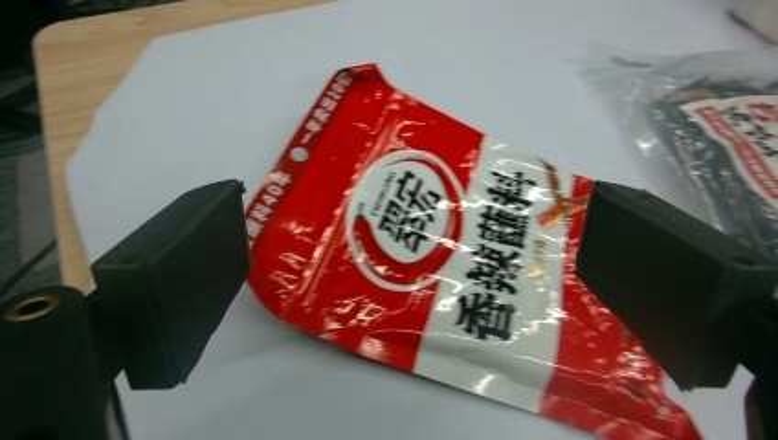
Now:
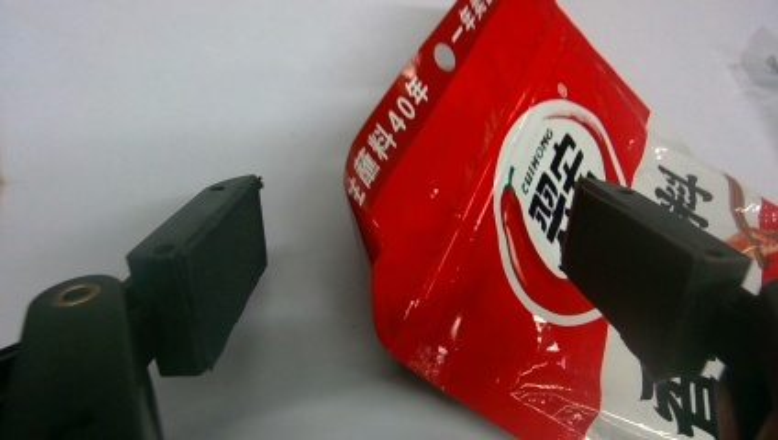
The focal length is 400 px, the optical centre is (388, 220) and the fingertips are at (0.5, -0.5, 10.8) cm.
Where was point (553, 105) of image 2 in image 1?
[392, 156]
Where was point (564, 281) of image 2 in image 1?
[406, 264]
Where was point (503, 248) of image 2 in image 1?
[355, 253]
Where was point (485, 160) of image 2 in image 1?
[337, 205]
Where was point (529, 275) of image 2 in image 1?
[379, 265]
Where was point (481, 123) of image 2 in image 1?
[333, 184]
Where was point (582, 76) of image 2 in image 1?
[418, 128]
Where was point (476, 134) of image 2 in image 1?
[329, 191]
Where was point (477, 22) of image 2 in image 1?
[324, 125]
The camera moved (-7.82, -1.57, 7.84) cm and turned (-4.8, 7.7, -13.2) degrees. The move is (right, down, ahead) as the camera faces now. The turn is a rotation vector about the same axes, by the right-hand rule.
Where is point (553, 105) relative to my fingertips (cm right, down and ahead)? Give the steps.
Match in image 1: (392, 156)
Lens distortion: small
Corrected for the turn = (392, 156) rotated by (4.8, -7.7, 13.2) degrees = (357, 117)
Parallax in x = 357 - 553 = -196 px
Pixels from centre = 357 - 388 = -31 px
Depth = (focal length * move right - pixels from centre * move ahead) / parallax = (400 * (-7.82) - (-31) * 7.84) / (-196) = (-3128 - (-243.04)) / (-196) = -2884.96 / (-196) = 14.7 cm
Right of the camera = (x - centre x) * depth / focal length = (553 - 388) * 14.7 / 400 = 6.1 cm
Down from the camera = (y - centre y) * depth / focal length = (105 - 220) * 14.7 / 400 = -4.2 cm
Offset = (right, down, depth) - fingertips = (6.1, -4.2, 14.7) - (0.5, -0.5, 10.8) = (5.6, -3.7, 3.9) cm
Is that point where the fingertips would close? no
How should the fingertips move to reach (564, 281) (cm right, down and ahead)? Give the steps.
Match in image 1: (406, 264)
Lens distortion: small
Corrected for the turn = (406, 264) rotated by (4.8, -7.7, 13.2) degrees = (346, 227)
Parallax in x = 346 - 564 = -218 px
Pixels from centre = 346 - 388 = -42 px
Depth = (focal length * move right - pixels from centre * move ahead) / parallax = (400 * (-7.82) - (-42) * 7.84) / (-218) = (-3128 - (-329.28)) / (-218) = -2798.72 / (-218) = 12.8 cm
Right of the camera = (x - centre x) * depth / focal length = (564 - 388) * 12.8 / 400 = 5.6 cm
Down from the camera = (y - centre y) * depth / focal length = (281 - 220) * 12.8 / 400 = 2.0 cm
Offset = (right, down, depth) - fingertips = (5.6, 2.0, 12.8) - (0.5, -0.5, 10.8) = (5.1, 2.5, 2.0) cm
Is that point where the fingertips would close? no
